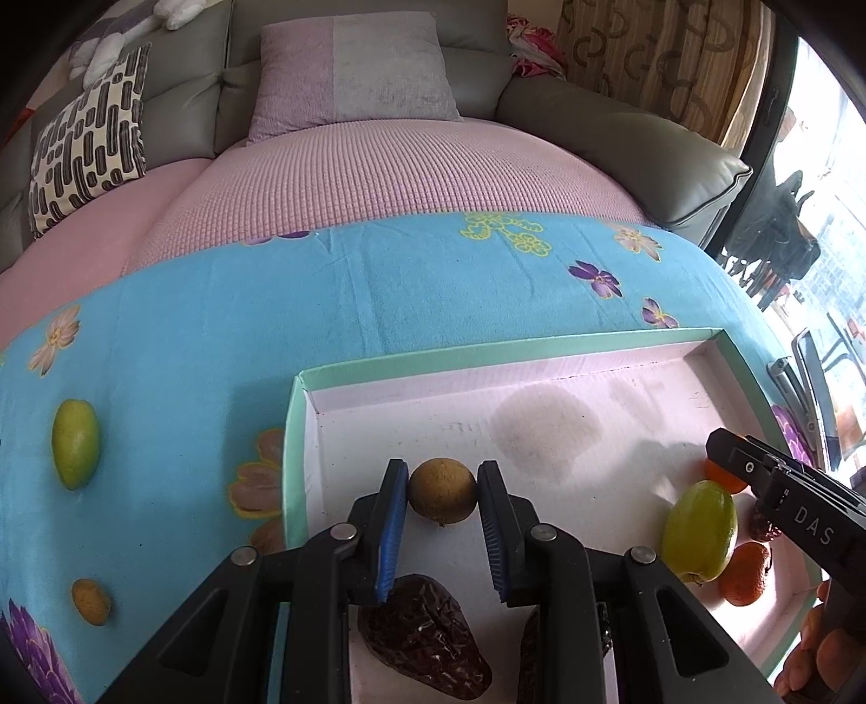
> Is the small round brown fruit @ (443,492)'s width under 0.5 in? Reply YES or NO.
NO
> How far off is the green fruit @ (699,539) from whoever took this picture? In inches, please. Tell me briefly.
3.7 in.
> What is the distance between the camera and the small orange fruit @ (714,473)? In inches, please. Tell me briefly.
I'd say 5.3 in.
